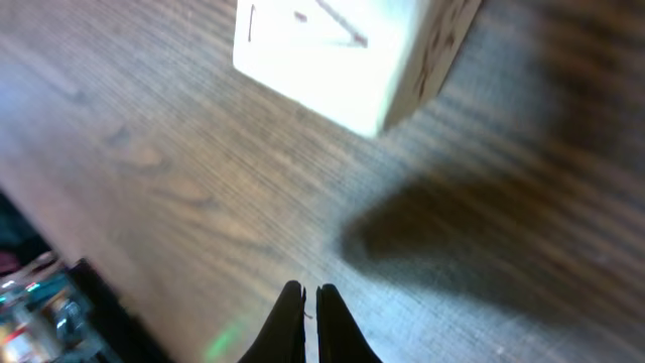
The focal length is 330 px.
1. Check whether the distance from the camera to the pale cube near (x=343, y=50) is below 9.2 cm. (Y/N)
Y
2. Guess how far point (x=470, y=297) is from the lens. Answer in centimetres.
8.2
